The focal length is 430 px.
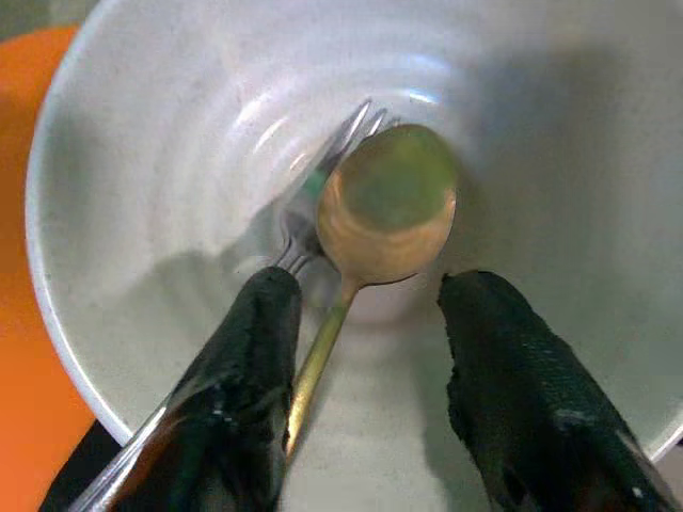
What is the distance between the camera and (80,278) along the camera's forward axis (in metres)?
0.11

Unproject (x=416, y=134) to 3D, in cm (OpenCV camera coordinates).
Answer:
(2.1, -3.3, 12.0)

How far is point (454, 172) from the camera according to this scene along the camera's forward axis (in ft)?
0.41

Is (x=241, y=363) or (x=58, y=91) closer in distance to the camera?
(x=241, y=363)

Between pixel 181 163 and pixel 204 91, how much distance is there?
0.02 m

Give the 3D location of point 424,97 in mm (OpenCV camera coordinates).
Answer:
(27, -52, 143)

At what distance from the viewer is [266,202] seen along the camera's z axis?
0.14 m

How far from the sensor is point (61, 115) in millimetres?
100

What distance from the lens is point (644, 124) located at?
11.1cm

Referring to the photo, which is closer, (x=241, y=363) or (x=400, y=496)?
(x=241, y=363)

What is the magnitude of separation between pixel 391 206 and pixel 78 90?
8.1 cm

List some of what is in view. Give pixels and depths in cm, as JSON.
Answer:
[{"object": "white bowl", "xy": [161, 139], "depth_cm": 12.5}, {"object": "spoon", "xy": [387, 207], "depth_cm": 11.5}]

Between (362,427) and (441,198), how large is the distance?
65 mm

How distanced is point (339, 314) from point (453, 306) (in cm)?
3.7

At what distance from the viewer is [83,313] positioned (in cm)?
10.2

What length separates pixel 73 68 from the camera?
3.98 inches

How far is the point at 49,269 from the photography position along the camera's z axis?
98 millimetres
